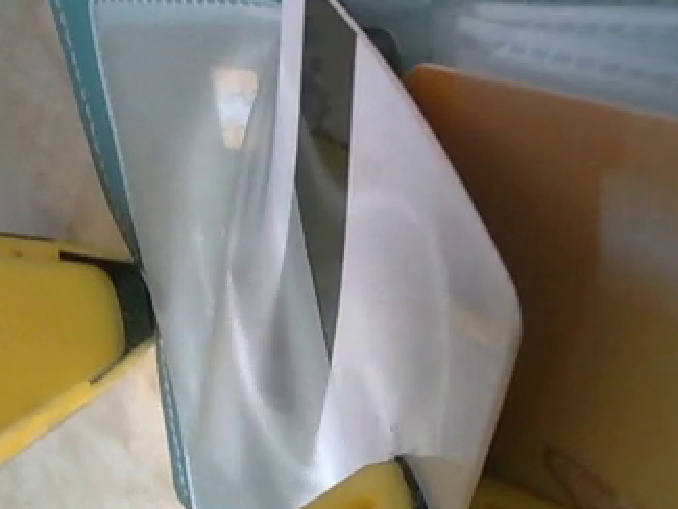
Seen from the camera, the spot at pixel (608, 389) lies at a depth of 0.075 m.
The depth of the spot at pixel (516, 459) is 0.087 m.
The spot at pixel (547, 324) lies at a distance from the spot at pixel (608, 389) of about 0.009 m.
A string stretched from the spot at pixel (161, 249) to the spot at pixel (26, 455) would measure 0.152 m.
